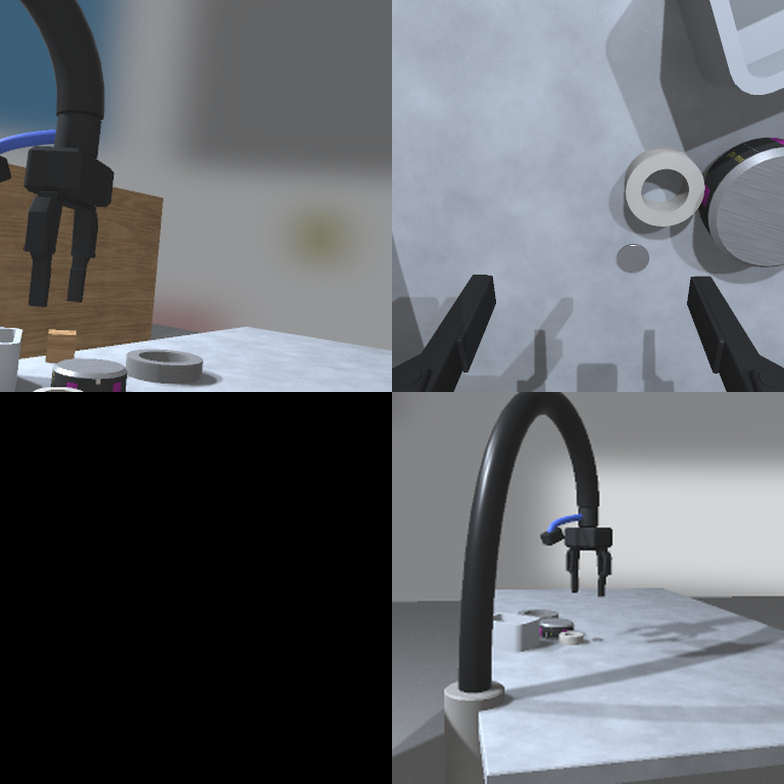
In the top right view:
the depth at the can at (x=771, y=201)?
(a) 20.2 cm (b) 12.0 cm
(a) 20.2 cm

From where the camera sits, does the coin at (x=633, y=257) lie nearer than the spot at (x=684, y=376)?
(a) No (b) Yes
(b) Yes

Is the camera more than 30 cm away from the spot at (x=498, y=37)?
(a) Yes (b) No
(b) No

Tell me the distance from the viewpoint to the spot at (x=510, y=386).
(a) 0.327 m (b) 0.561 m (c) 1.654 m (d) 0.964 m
(a) 0.327 m

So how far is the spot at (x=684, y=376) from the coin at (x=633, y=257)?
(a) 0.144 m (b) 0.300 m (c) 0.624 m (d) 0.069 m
(a) 0.144 m

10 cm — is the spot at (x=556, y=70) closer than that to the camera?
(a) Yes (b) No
(b) No

